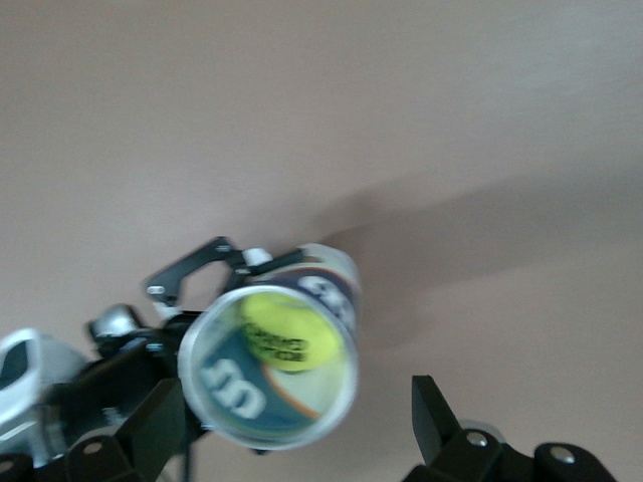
Horizontally, the can at (226, 387) is offset from the gripper to the left.
The yellow tennis ball at (287, 331) sits 4.9 cm from the gripper's fingertips.
In the gripper's forward direction, the gap from the tips to the can at (226, 387) measures 3.6 cm.
